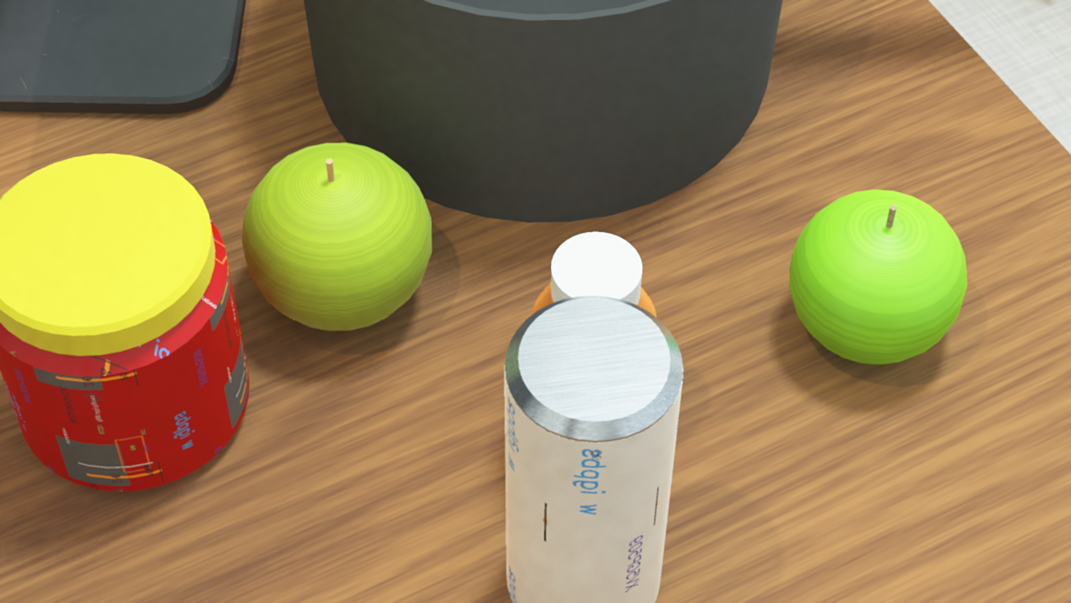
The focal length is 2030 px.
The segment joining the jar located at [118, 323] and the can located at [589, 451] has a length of seventeen centimetres.
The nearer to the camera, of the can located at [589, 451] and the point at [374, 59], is the can located at [589, 451].
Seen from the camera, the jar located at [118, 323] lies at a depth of sixty-five centimetres.
